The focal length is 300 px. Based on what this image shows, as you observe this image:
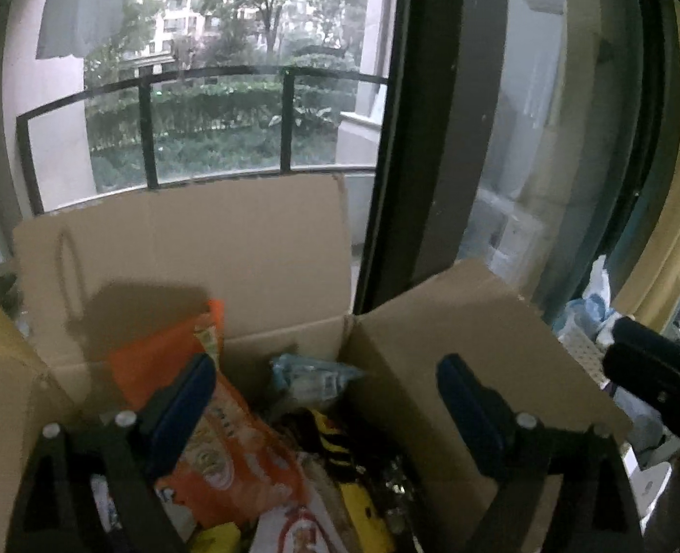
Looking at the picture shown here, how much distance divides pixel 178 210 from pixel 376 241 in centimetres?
18.2

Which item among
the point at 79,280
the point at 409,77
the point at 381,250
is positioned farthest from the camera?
the point at 381,250

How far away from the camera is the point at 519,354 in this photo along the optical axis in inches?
7.44

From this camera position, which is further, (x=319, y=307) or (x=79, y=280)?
(x=319, y=307)

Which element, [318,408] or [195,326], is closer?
[195,326]

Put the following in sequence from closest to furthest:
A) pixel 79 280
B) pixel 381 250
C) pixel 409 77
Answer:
pixel 79 280 < pixel 409 77 < pixel 381 250

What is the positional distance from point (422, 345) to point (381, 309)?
1.99 inches

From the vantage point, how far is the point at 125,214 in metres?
0.163

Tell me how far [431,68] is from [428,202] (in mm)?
110

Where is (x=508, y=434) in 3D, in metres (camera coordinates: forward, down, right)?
(0.063, 0.042, 0.046)

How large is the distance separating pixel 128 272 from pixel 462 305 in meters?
0.257

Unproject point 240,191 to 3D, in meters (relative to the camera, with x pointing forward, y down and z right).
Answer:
(0.195, -0.060, -0.068)

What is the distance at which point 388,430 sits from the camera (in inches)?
8.67

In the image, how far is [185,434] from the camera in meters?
0.077

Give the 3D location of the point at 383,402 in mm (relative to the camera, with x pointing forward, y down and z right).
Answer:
(226, 102, 36)

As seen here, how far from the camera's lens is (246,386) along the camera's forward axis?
23.4cm

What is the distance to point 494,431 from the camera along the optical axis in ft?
0.217

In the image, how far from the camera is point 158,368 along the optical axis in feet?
0.583

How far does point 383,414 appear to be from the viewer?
227 mm

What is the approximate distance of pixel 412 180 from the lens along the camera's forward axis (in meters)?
0.237

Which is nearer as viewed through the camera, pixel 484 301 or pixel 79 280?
pixel 79 280

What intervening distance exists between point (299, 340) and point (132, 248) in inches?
5.85

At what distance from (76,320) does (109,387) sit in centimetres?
6.4
